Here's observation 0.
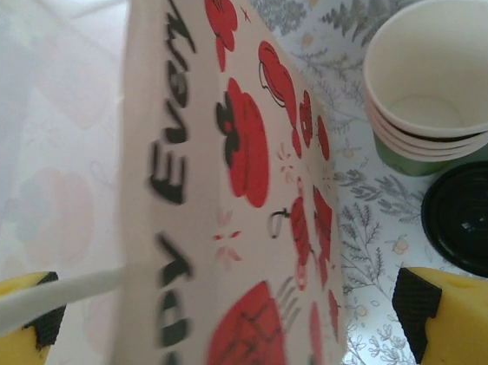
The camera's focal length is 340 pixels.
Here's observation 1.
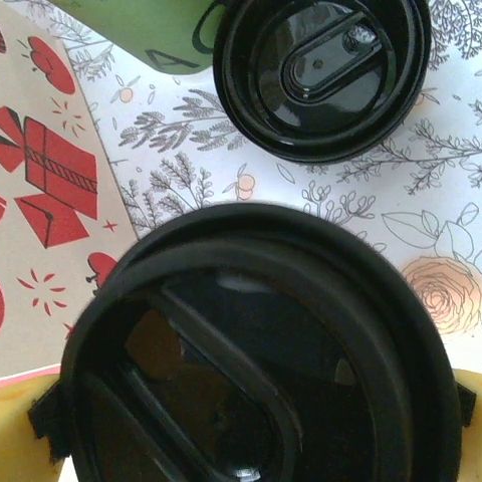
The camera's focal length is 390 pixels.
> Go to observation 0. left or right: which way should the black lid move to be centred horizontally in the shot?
left
